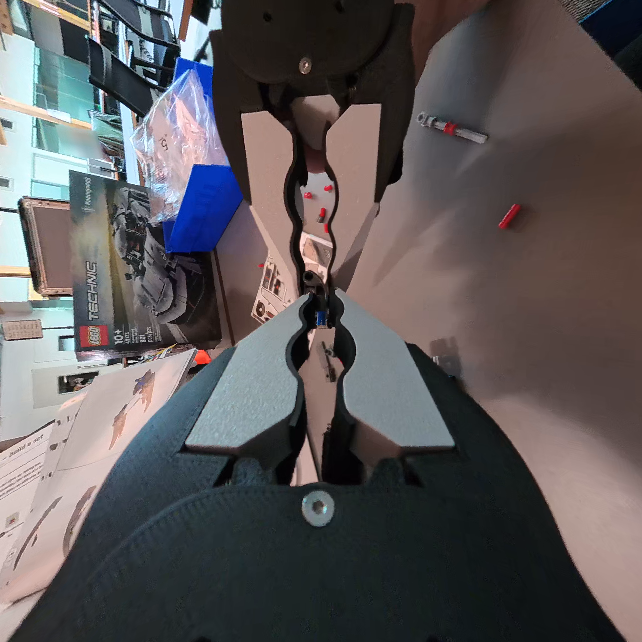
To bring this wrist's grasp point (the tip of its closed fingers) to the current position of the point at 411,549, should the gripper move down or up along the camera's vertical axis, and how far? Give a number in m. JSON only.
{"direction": "down", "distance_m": 0.053}

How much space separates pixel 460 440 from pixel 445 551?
26 mm

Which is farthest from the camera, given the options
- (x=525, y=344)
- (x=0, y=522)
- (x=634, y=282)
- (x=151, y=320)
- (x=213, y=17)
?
(x=213, y=17)

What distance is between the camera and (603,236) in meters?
0.147

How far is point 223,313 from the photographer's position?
0.631m

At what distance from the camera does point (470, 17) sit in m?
0.197

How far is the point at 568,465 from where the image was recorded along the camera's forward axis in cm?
16.2

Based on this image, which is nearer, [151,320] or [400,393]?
[400,393]

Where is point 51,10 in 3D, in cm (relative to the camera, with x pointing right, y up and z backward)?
(-428.6, 494.6, -428.6)

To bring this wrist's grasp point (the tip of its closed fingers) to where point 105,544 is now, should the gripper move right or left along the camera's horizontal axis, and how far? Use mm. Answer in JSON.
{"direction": "left", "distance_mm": 38}

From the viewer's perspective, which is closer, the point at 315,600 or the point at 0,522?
the point at 315,600

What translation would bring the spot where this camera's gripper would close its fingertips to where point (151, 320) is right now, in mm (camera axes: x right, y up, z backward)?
(-355, -14, -413)

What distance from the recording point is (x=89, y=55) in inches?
64.58

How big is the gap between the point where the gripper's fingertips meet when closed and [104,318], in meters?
0.554

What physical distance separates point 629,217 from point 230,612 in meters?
0.221

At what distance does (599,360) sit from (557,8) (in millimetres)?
205

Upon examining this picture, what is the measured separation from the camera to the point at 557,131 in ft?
0.524

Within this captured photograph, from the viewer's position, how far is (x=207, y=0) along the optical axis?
1172 millimetres

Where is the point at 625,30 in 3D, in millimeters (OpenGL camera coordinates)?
(372, 355, -329)

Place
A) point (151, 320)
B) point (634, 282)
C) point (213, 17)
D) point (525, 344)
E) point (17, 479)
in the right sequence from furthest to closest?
point (213, 17)
point (151, 320)
point (17, 479)
point (525, 344)
point (634, 282)

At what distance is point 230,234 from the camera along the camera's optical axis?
0.570 metres

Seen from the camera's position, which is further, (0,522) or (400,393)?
(0,522)

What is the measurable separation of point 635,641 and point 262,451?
24.1 centimetres

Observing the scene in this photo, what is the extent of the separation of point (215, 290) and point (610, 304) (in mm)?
665

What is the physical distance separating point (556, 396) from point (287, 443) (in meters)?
0.181

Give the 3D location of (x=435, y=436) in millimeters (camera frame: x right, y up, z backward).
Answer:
(28, -28, -65)

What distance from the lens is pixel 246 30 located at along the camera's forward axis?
0.375ft
